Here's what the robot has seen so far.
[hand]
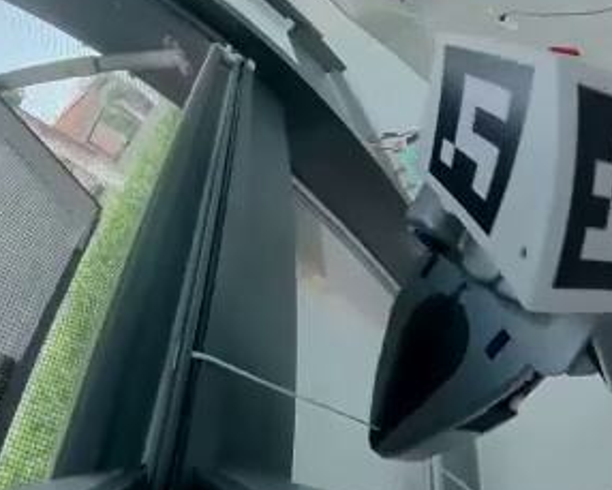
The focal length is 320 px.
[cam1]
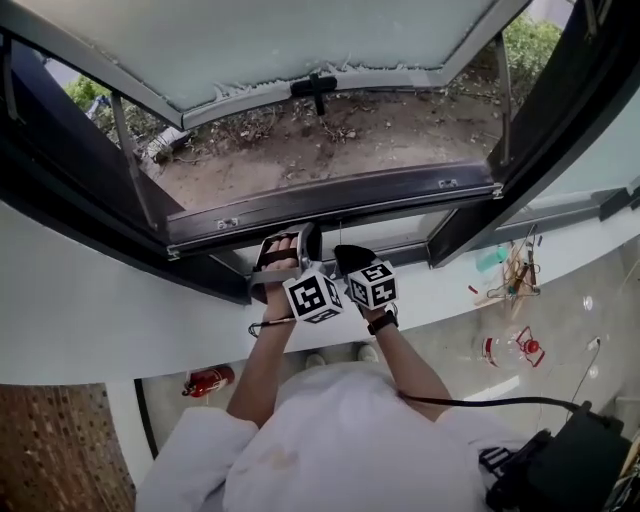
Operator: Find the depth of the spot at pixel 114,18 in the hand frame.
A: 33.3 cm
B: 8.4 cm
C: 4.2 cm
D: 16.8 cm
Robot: A
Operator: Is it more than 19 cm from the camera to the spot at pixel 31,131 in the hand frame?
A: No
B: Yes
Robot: B
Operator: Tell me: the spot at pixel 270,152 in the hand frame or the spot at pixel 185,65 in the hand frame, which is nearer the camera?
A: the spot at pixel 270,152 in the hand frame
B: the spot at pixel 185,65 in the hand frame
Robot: A
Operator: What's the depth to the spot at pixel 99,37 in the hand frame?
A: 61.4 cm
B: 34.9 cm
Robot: B
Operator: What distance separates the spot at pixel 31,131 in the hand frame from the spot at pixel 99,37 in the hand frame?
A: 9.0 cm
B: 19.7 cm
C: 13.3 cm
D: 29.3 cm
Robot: B
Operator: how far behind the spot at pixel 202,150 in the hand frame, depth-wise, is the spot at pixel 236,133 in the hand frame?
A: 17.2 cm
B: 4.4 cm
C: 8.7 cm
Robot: B
